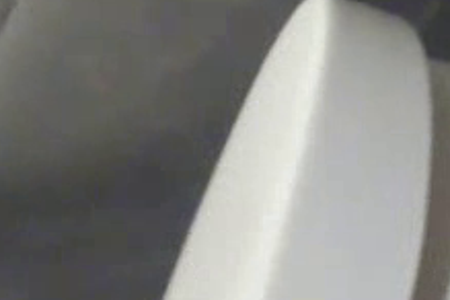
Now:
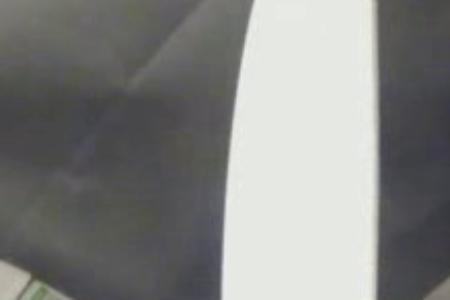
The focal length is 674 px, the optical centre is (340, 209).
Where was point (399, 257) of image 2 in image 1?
hidden
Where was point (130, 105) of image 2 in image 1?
out of view
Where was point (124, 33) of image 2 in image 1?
out of view
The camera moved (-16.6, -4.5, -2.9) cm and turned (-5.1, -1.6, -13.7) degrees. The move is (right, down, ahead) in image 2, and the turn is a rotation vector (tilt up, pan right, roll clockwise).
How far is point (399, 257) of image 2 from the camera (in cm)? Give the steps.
Match in image 1: hidden, so can't triangulate
Depth ≈ 76.3 cm
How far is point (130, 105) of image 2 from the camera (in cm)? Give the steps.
Match in image 1: out of view, so can't triangulate
Depth ≈ 68.3 cm
